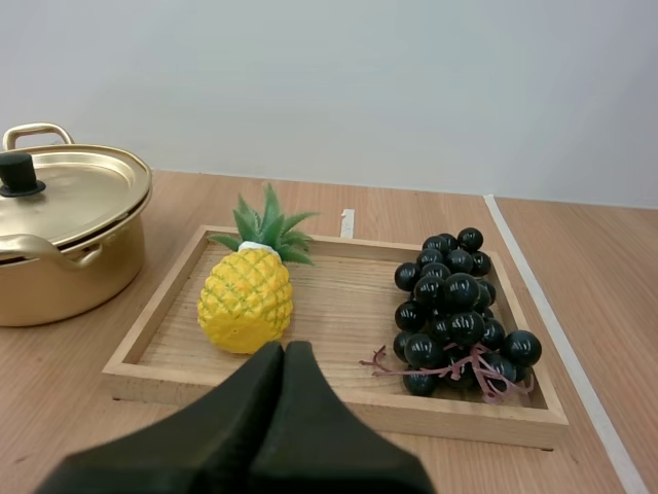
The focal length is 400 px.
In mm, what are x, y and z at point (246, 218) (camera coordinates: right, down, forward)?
(-64, -24, 299)

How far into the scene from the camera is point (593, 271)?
1.206ft

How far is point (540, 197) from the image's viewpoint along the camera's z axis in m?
0.477

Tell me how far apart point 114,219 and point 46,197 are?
0.062m

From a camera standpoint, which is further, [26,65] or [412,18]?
[26,65]

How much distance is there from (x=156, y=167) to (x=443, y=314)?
41.0cm

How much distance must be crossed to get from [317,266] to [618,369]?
0.234 m

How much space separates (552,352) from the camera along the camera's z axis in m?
0.287

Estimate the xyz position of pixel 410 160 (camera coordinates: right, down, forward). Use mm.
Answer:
(92, -106, 463)

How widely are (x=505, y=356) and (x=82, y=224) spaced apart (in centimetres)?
28.1

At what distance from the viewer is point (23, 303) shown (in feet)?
0.856

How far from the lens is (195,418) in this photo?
0.067 m

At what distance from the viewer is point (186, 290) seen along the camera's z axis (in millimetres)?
309

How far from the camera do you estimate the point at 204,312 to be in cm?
23.4

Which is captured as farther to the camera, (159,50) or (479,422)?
(159,50)

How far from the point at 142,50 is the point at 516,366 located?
45.2cm

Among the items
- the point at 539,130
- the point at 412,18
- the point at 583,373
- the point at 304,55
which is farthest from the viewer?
the point at 539,130

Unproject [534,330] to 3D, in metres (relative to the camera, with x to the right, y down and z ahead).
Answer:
(0.155, 0.061, 0.303)

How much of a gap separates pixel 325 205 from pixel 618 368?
0.984 feet

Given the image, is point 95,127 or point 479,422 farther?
point 95,127

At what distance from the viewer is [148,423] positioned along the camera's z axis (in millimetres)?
229

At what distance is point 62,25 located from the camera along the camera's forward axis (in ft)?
1.332

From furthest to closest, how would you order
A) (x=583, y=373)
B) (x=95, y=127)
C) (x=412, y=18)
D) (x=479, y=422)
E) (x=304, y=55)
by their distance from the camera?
(x=95, y=127) → (x=304, y=55) → (x=412, y=18) → (x=583, y=373) → (x=479, y=422)
